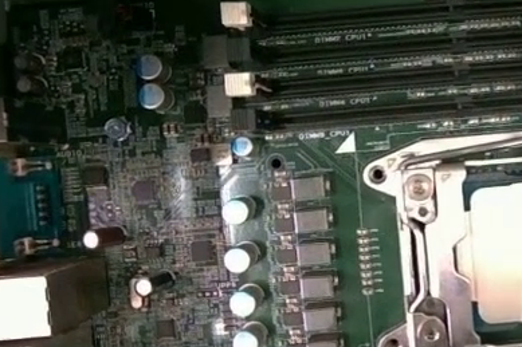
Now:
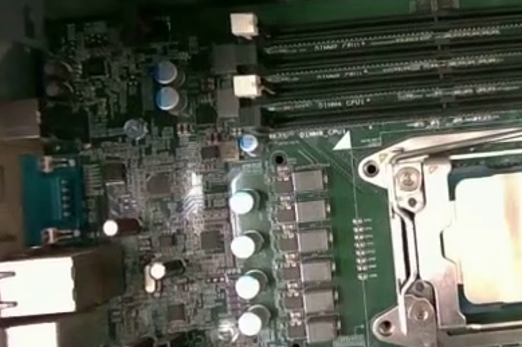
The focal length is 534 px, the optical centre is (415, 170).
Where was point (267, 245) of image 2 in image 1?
[264, 257]
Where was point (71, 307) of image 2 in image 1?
[46, 331]
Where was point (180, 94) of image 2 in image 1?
[166, 91]
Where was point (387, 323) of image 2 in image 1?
[394, 342]
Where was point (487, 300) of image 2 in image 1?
[504, 319]
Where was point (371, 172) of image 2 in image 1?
[377, 178]
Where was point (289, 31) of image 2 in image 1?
[287, 20]
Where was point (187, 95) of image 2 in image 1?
[174, 92]
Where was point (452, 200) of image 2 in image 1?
[467, 210]
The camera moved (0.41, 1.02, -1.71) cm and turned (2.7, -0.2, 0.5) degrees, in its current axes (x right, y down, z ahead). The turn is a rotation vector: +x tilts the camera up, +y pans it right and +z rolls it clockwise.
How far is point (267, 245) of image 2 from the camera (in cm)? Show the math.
Same point in image 1: (264, 257)
Lens distortion: small
With the camera's turn undone = (264, 257) rotated by (-2.7, 0.2, -0.5) degrees = (266, 284)
Disparity in y = 284 - 245 = 39 px
Pixels from centre = 284 - 170 = 114 px
Depth = (focal length * move down - pixels from centre * move ahead) / disparity = (534 * 1.02 - 114 * (-1.71)) / 39 = (544.68 - (-194.94)) / 39 = 739.62 / 39 = 19.0 cm
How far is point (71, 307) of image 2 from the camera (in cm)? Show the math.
Same point in image 1: (46, 331)
Lens distortion: too large to triangulate
Depth: about 15.7 cm
